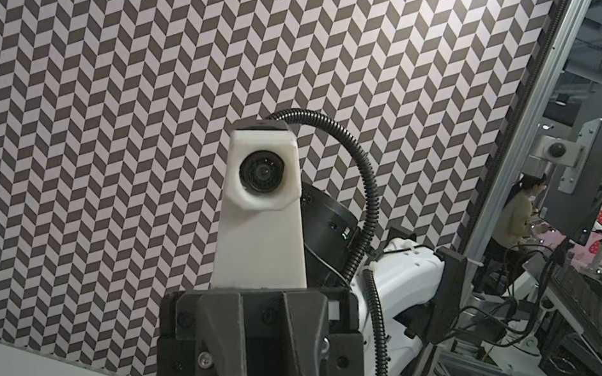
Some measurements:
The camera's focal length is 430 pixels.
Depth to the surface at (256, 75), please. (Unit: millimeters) 718
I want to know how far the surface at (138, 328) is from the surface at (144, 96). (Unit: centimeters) 40.8
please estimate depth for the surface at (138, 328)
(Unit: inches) 30.7
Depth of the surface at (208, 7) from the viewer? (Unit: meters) 0.687
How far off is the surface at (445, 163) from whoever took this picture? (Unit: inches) 30.7
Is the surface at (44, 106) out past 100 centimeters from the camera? Nope
